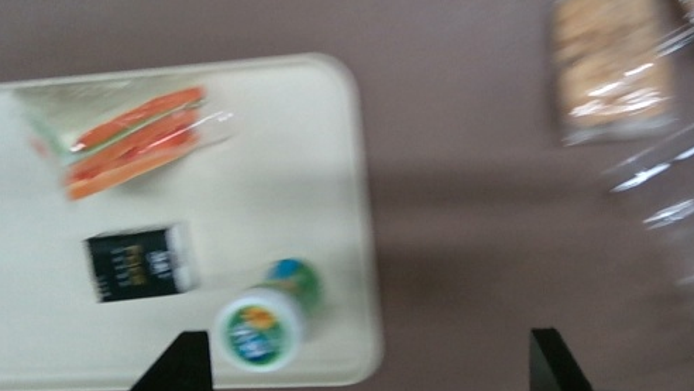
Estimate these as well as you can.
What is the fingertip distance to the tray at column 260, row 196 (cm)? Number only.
30.1
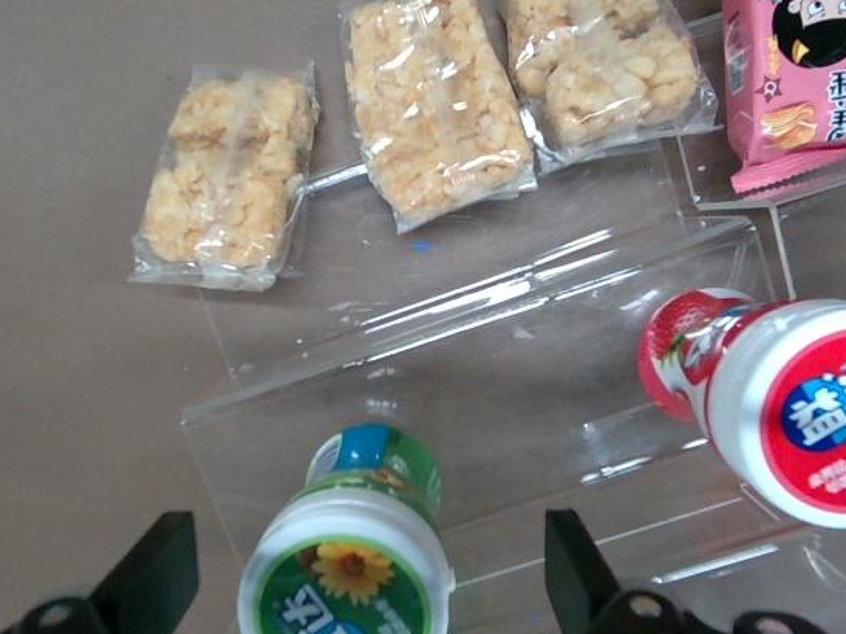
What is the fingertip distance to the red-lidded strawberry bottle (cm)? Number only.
10.6
